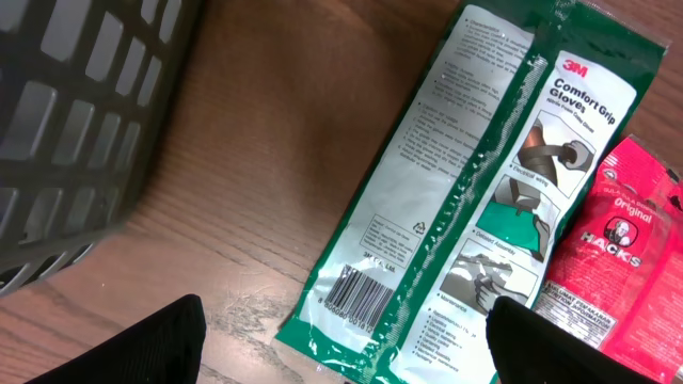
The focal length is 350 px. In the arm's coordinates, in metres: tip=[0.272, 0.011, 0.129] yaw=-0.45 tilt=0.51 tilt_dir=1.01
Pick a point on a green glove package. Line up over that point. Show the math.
Green glove package: at (539, 74)
Where the gripper would land: (326, 256)
Gap right in the image ~ 0.135 m
Gap up in the image ~ 0.120 m
Image right, in the arm's axes = (cos(yaw), sin(yaw)) = (cos(-0.45), sin(-0.45)) = (0.900, -0.435)
Image up, in the arm's axes = (-sin(yaw), cos(yaw)) = (0.435, 0.900)
Move = gap right * image right + gap up * image up = 0.135 * (0.900, -0.435) + 0.120 * (0.435, 0.900) = (0.174, 0.049) m
Target = tip + move = (0.272, 0.011) + (0.174, 0.049) = (0.446, 0.060) m
Length of the move = sqrt(0.174**2 + 0.049**2) = 0.181 m
Lined up before the move (within 0.02 m)? 0.181 >= 0.02, so no
